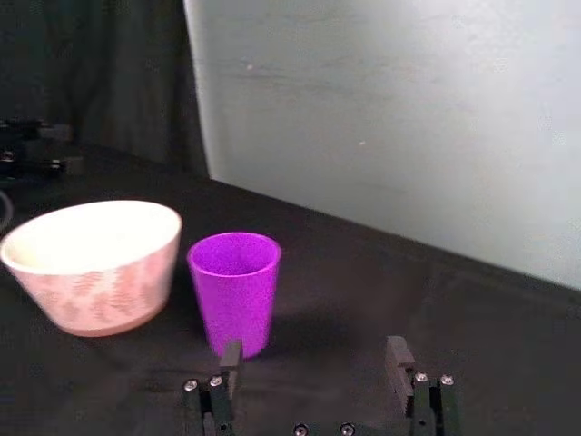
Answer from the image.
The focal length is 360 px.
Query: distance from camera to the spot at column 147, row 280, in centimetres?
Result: Approximately 27.8 cm.
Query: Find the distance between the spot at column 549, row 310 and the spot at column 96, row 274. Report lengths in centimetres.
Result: Approximately 40.2 cm.
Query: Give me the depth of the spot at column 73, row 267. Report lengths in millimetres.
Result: Approximately 336 mm.
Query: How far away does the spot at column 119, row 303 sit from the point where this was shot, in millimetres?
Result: Approximately 270 mm.
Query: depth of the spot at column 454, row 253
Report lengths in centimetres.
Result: Approximately 43.4 cm.
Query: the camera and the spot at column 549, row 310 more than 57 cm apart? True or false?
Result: False.
